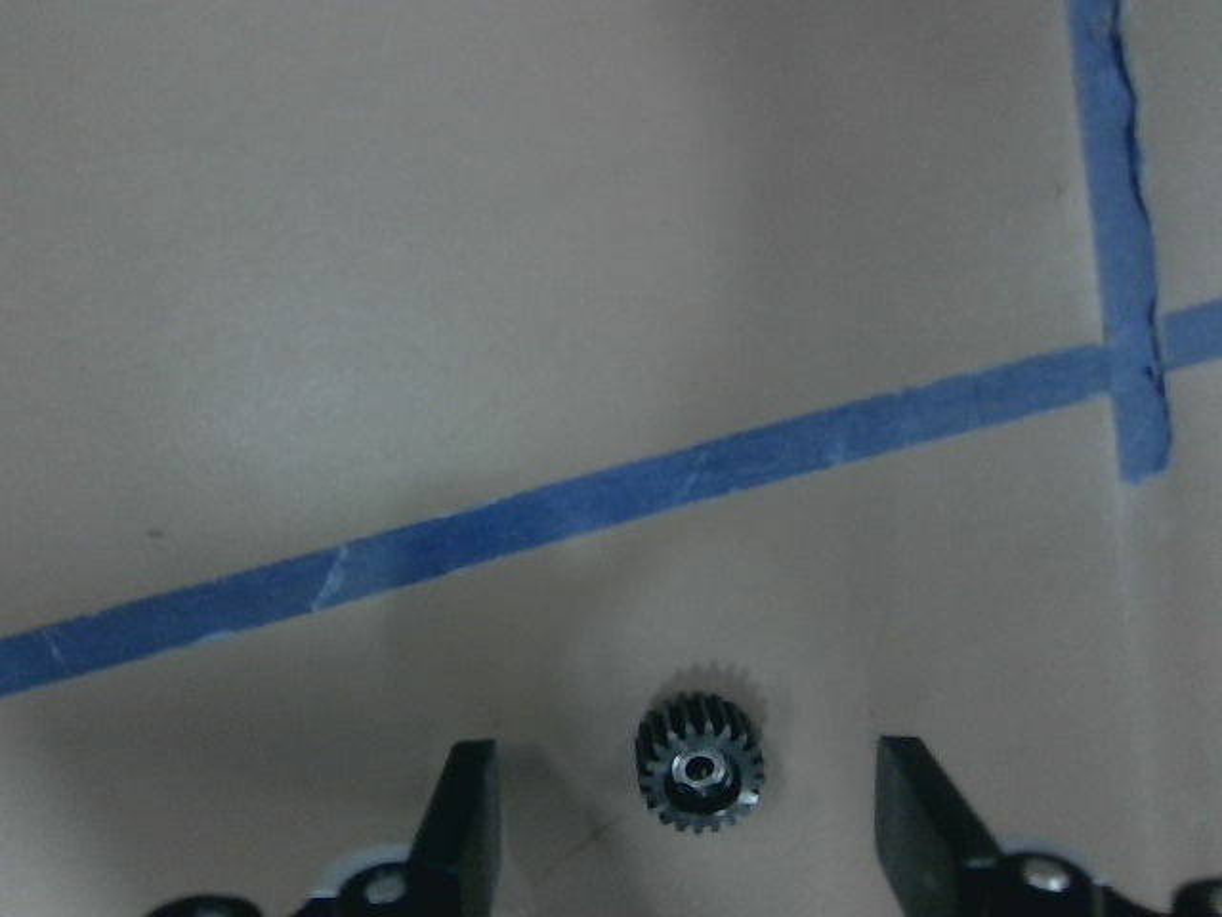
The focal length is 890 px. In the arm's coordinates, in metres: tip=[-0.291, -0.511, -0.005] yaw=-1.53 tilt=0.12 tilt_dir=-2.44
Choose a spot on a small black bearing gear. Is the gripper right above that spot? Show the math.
Small black bearing gear: pixel (697, 753)
Spot straight below the gripper: (684, 779)
Gap right in the image ≈ 0.001 m
Gap up in the image ≈ 0.008 m
Image right, in the arm's axes = (cos(yaw), sin(yaw)) = (cos(-1.53), sin(-1.53)) = (0.041, -0.999)
Image up, in the arm's axes = (-sin(yaw), cos(yaw)) = (0.999, 0.041)
Move = gap right * image right + gap up * image up = 0.001 * (0.041, -0.999) + 0.008 * (0.999, 0.041) = (0.008, -0.001) m
New position = tip + move = (-0.291, -0.511) + (0.008, -0.001) = (-0.283, -0.512) m
Distance to move = sqrt(0.008^2 + (-0.001)^2) = 0.008 m
Lined up (within 0.02 m)? 0.008 < 0.02, so yes
